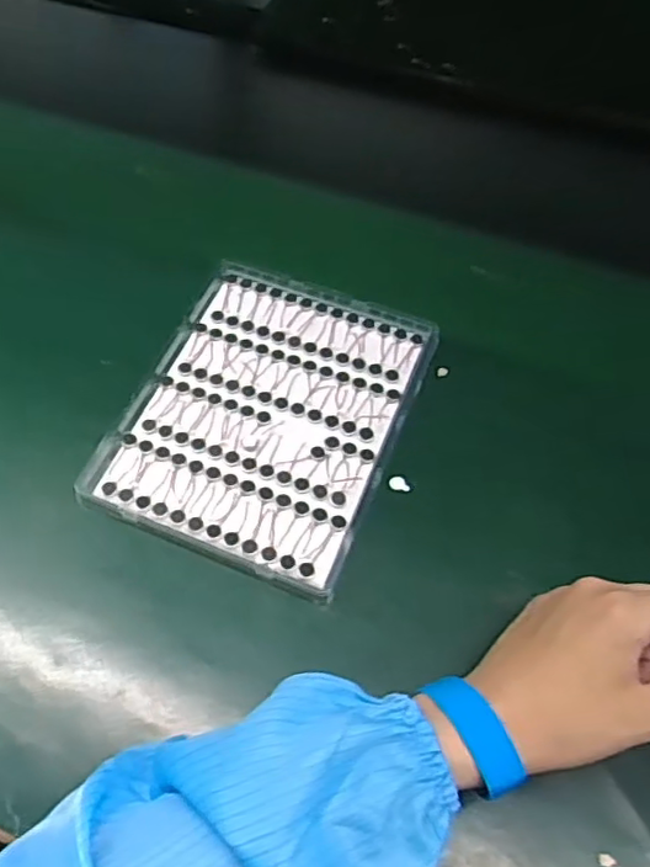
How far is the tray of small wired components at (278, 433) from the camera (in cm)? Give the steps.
Opposite edges: (312, 286), (200, 551)
Actual size ~ 19.0 cm
Apparent size = sqrt((312 - 200)**2 + (551 - 286)**2) = 288 px
Focal length ~ 740 px
Distance = focal length * actual size / apparent size = 740 * 19.0 / 288 = 48.8 cm
